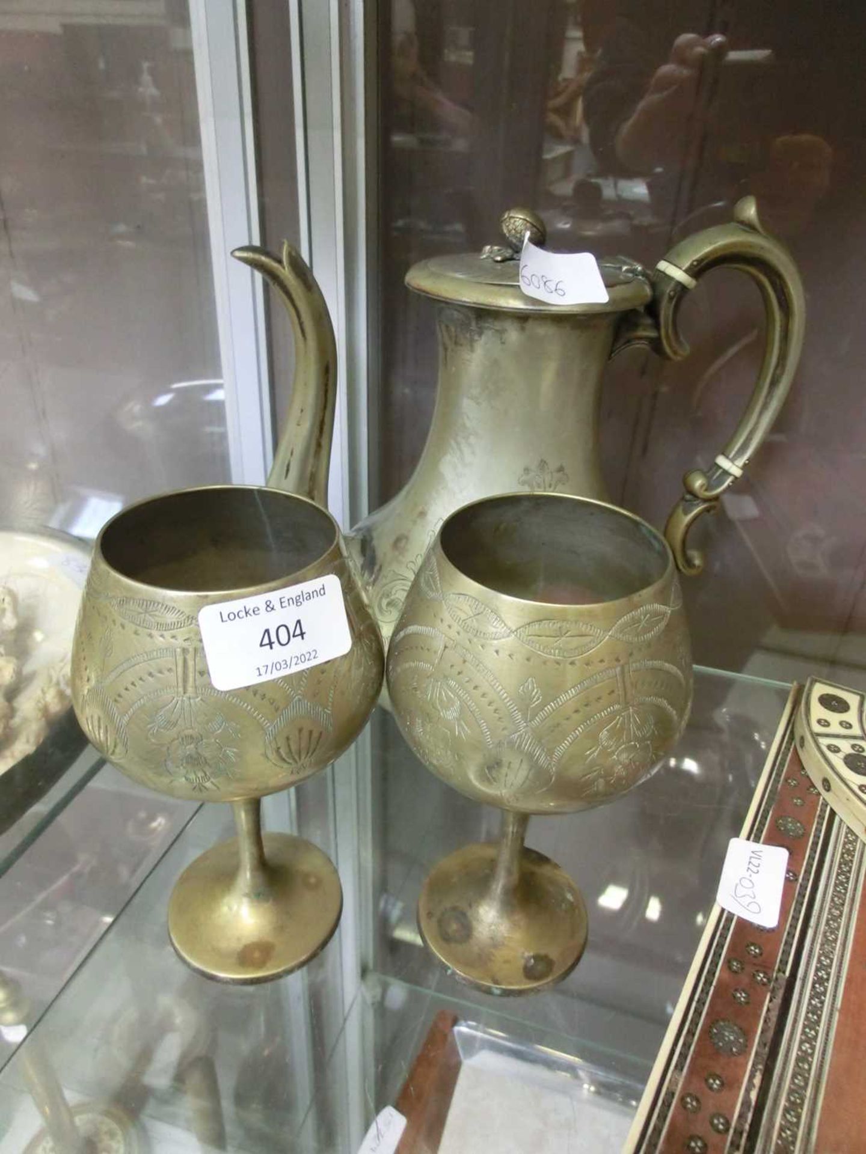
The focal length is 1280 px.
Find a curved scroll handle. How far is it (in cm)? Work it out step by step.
Position in the image: (776, 352)
Opposite edges: (700, 570), (749, 196)
Size in pixels = sqrt((749 - 700)^2 + (570 - 196)^2) = 377 px
Real size ≈ 14.1 cm
Depth = focal length * real size / size in pixels = 1280 * 14.1 / 377 = 47.9 cm
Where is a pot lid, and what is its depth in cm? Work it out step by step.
Position in the image: (504, 274)
Opposite edges: (411, 268), (649, 284)
Size in pixels = sqrt((649 - 411)^2 + (284 - 268)^2) = 239 px
Real size ≈ 8.6 cm
Depth = focal length * real size / size in pixels = 1280 * 8.6 / 239 = 46.1 cm
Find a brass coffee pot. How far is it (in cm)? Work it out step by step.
Position in the image: (538, 381)
Opposite edges: (298, 441), (801, 298)
Size in pixels = sqrt((801 - 298)^2 + (441 - 298)^2) = 523 px
Real size ≈ 19.7 cm
Depth = focal length * real size / size in pixels = 1280 * 19.7 / 523 = 48.2 cm
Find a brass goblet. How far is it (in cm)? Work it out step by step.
Position in the image: (534, 707)
Opposite edges: (492, 992), (565, 496)
Size in pixels = sqrt((565 - 492)^2 + (992 - 496)^2) = 501 px
Real size ≈ 15.5 cm
Depth = focal length * real size / size in pixels = 1280 * 15.5 / 501 = 39.6 cm
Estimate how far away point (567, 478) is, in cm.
49.1
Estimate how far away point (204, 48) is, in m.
0.526
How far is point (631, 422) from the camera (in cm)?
59.3
